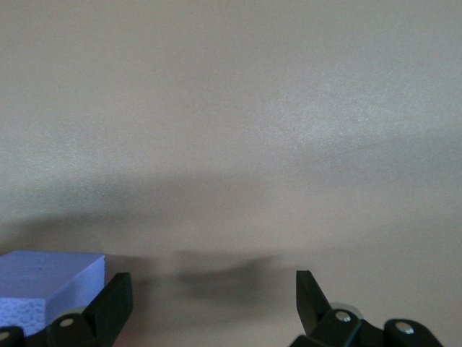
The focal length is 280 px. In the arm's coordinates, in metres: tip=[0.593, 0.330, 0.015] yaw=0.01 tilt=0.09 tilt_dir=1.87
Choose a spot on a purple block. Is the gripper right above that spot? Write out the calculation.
Purple block: at (44, 285)
Spot straight below the gripper: (216, 266)
Gap right in the image ≈ -0.081 m
Gap up in the image ≈ 0.007 m (measured parallel to the ground, though from here the point appears below the landing spot)
Image right, in the arm's axes = (cos(yaw), sin(yaw)) = (cos(0.01), sin(0.01)) = (1.000, 0.010)
Image up, in the arm's axes = (-sin(yaw), cos(yaw)) = (-0.010, 1.000)
Move = gap right * image right + gap up * image up = -0.081 * (1.000, 0.010) + 0.007 * (-0.010, 1.000) = (-0.081, 0.006) m
New position = tip + move = (0.593, 0.330) + (-0.081, 0.006) = (0.512, 0.336) m
Length of the move = sqrt((-0.081)^2 + 0.006^2) = 0.081 m
Lined up (within 0.02 m)? 0.081 >= 0.02, so no
